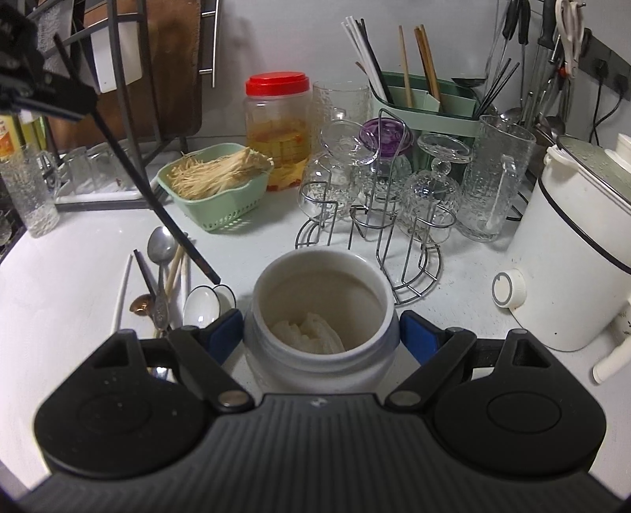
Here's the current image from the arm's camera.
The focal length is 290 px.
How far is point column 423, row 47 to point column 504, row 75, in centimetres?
17 centimetres

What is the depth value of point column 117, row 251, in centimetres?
33 centimetres

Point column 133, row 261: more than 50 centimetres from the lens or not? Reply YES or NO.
NO

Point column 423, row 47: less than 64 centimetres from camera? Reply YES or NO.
YES

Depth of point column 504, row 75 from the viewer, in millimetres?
337 millimetres

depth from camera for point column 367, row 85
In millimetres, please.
357 millimetres

